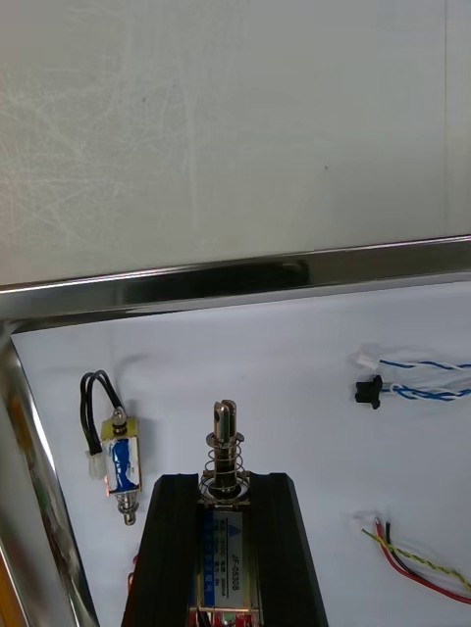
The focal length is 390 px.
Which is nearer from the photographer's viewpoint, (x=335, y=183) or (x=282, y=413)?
(x=335, y=183)

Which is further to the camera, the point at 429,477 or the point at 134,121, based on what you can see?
the point at 429,477

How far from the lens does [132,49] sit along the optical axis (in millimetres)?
134

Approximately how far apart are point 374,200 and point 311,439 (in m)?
0.108

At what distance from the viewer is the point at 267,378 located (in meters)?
0.168

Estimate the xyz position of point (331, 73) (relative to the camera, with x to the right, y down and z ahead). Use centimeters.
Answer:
(3.8, -8.3, 13.8)

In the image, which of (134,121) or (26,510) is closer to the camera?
(134,121)

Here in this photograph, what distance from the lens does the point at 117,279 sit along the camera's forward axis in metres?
0.125

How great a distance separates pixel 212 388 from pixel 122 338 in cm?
4.4

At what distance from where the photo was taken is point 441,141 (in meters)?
0.146

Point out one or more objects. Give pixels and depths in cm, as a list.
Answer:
- metal tray (245, 279): 12.6 cm

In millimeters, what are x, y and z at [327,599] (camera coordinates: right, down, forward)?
(54, 160, 206)

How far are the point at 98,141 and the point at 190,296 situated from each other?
0.229 ft

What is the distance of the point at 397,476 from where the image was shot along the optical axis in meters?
0.184

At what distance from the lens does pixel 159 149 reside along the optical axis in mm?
144

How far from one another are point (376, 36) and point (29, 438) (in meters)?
0.211

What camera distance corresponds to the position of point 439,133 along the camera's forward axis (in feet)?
0.475

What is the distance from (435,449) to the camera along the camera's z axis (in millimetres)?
180
